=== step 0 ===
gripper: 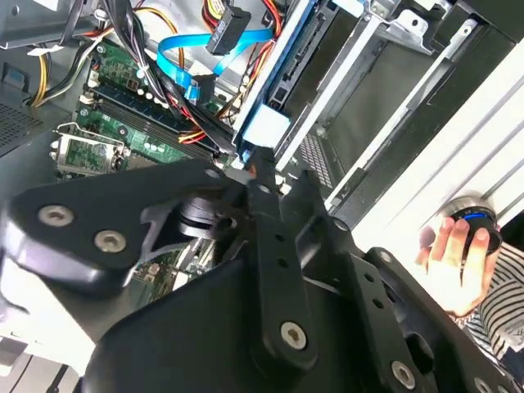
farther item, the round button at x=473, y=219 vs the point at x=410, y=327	The round button at x=473, y=219.
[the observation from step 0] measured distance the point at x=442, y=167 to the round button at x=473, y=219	7.5 cm.
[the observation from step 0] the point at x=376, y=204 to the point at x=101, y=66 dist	29.5 cm.
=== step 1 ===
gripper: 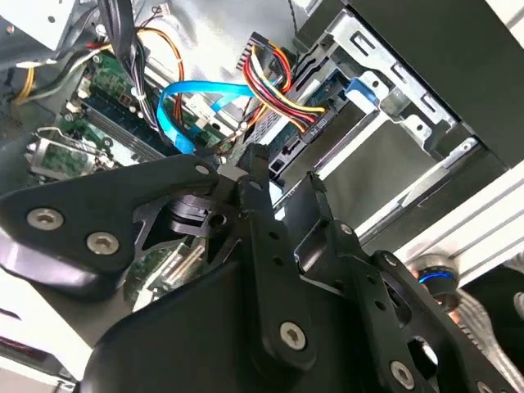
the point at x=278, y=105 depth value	17.7 cm.
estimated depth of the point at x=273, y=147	20.2 cm.
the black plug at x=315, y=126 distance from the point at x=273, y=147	3.6 cm.
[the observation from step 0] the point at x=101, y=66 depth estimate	32.5 cm.
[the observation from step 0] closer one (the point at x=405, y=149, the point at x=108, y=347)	The point at x=108, y=347.
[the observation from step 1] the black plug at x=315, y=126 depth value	17.4 cm.
